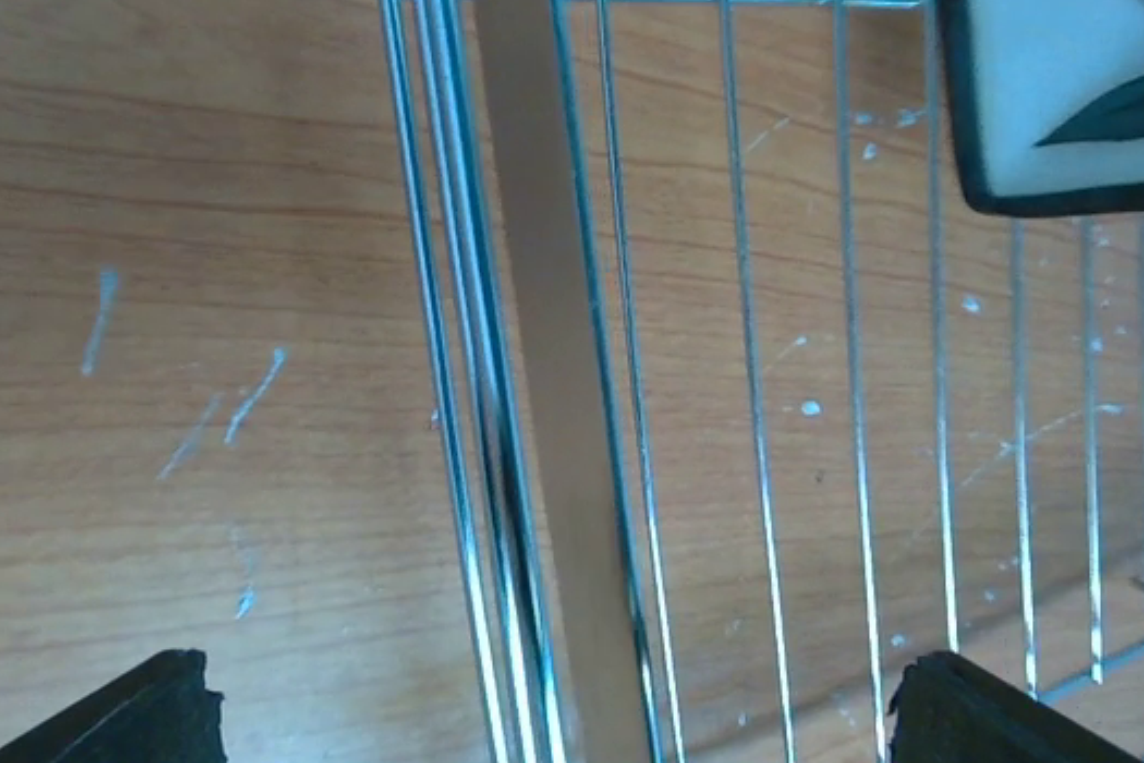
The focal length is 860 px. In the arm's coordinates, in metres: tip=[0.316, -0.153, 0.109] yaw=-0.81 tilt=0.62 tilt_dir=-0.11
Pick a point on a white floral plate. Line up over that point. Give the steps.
White floral plate: pixel (1099, 11)
Going straight down, the gripper lands at: (345, 549)
Offset right in the picture ~ 0.149 m
Offset up in the picture ~ 0.113 m
Picture right, in the arm's axes = (cos(yaw), sin(yaw)) = (cos(-0.81), sin(-0.81)) = (0.689, -0.724)
Picture up, in the arm's axes = (-sin(yaw), cos(yaw)) = (0.724, 0.689)
Move = offset right * picture right + offset up * picture up = 0.149 * (0.689, -0.724) + 0.113 * (0.724, 0.689) = (0.184, -0.030) m
Target = tip + move = (0.316, -0.153) + (0.184, -0.030) = (0.500, -0.183) m
Distance to move = sqrt(0.184**2 + (-0.030)**2) = 0.186 m
Lined up already (within 0.02 m)? 0.186 >= 0.02, so no
